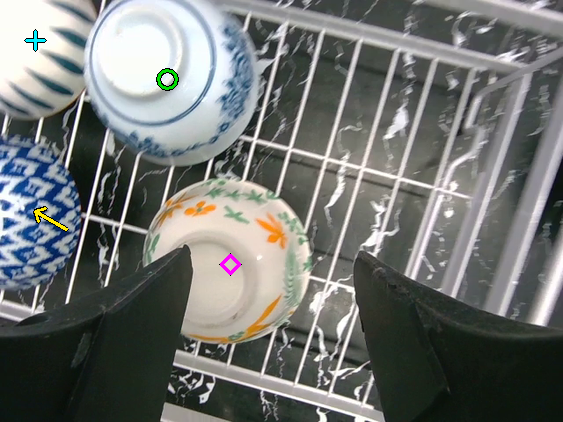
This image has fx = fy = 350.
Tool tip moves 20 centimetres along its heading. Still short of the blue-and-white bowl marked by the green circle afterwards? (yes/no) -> No.
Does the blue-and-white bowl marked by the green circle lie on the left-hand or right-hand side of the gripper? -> The answer is left.
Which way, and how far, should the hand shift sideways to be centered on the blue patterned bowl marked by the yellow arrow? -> From here, 15.6 centimetres to the left.
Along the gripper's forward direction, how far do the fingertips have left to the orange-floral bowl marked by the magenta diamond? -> 2.0 centimetres along the approach axis.
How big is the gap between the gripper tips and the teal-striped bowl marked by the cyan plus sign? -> It measures 19.6 centimetres.
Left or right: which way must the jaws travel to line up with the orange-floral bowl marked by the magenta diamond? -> Left, judging by the image.
